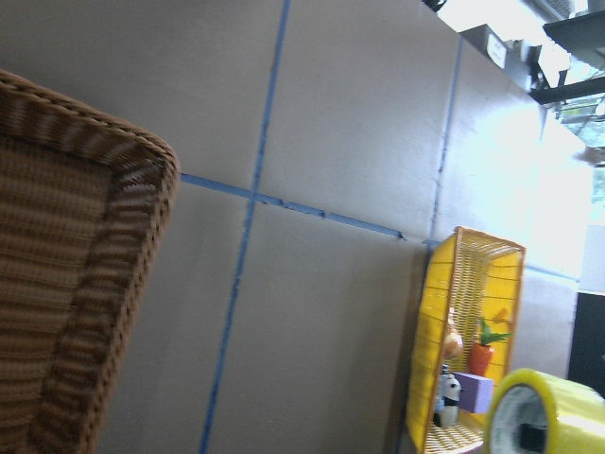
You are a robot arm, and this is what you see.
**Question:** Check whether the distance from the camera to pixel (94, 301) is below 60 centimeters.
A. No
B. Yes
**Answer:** B. Yes

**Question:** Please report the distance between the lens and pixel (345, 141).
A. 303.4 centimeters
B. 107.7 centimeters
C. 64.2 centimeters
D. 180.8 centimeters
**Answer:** C. 64.2 centimeters

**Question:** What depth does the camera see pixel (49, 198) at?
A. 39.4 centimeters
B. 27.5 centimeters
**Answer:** A. 39.4 centimeters

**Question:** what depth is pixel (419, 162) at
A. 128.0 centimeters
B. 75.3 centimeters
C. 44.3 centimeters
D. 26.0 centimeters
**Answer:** B. 75.3 centimeters

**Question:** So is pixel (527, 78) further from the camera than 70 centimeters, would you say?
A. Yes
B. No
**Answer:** A. Yes

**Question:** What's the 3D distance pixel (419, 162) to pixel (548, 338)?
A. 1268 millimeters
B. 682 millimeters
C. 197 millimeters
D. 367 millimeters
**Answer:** B. 682 millimeters

